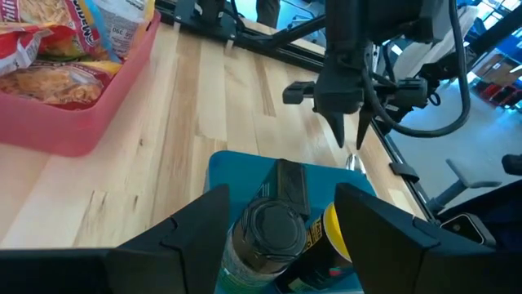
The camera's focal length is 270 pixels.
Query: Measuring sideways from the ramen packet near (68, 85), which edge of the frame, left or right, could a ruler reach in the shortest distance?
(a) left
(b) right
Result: a
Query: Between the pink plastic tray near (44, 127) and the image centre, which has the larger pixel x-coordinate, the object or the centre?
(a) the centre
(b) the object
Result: a
